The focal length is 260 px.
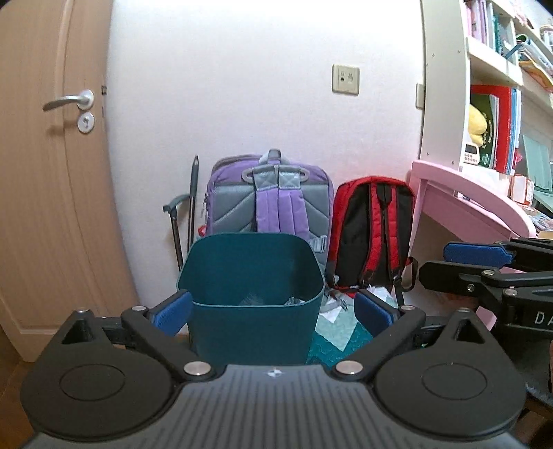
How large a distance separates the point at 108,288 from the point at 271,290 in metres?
0.577

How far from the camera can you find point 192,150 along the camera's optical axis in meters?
0.704

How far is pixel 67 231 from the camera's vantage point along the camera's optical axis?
2.005 ft

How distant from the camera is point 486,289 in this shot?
98 mm

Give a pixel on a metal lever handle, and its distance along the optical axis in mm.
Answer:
(69, 100), 437 mm

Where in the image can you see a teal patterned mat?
(332, 345)

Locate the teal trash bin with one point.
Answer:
(253, 303)

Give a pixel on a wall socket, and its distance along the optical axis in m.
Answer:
(345, 78), 0.650 m

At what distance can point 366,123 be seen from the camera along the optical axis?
712mm

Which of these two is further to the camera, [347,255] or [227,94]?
[347,255]

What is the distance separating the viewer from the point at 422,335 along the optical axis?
0.080m

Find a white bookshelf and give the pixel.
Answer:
[490,69]

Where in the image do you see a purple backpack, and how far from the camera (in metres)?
(269, 197), 0.581 metres

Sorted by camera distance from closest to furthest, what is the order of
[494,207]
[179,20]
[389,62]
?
1. [494,207]
2. [179,20]
3. [389,62]

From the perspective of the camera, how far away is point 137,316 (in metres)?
0.082

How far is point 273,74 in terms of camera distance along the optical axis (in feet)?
2.083

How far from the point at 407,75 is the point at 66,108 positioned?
1.026m

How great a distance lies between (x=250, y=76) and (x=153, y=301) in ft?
2.811

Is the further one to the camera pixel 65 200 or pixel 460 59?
pixel 65 200

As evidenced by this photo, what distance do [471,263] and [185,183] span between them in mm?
741

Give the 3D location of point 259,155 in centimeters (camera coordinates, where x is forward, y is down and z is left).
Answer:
(73.0, -21.8, 4.2)

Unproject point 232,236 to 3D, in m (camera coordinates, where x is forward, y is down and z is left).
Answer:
(0.530, 0.011, 0.084)

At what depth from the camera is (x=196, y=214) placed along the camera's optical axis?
0.753 m
